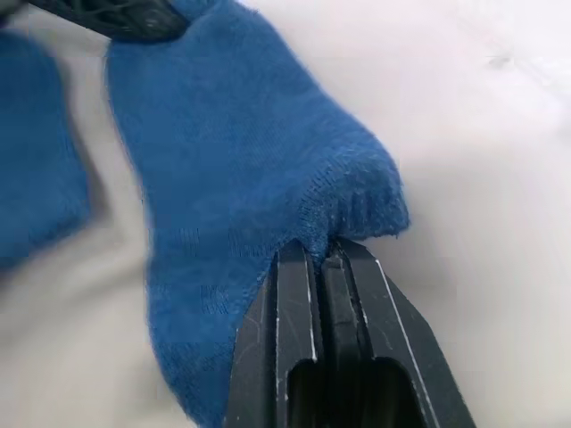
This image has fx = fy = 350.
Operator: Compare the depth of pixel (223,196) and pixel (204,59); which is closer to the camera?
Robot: pixel (223,196)
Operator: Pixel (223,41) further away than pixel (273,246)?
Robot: yes
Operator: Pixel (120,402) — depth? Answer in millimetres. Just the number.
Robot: 96
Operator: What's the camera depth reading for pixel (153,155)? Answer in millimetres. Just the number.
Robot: 131
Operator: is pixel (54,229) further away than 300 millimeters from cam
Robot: no
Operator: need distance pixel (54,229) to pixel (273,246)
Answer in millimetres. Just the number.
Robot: 89
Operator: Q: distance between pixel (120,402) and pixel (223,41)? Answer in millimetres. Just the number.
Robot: 133
